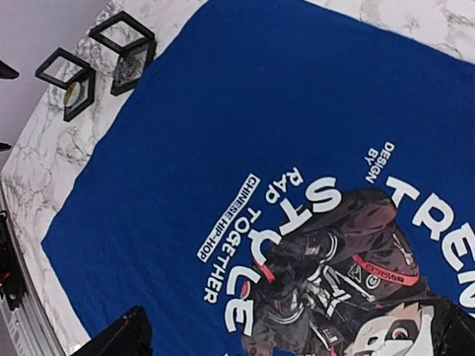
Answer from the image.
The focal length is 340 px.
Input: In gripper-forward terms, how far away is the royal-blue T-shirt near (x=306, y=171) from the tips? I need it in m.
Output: About 0.191 metres.
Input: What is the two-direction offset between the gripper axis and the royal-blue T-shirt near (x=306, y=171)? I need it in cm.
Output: Move 1.7 centimetres right and 4.5 centimetres down.
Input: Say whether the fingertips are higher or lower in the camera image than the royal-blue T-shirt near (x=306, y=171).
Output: In the camera image, the fingertips appear lower than the royal-blue T-shirt near (x=306, y=171).
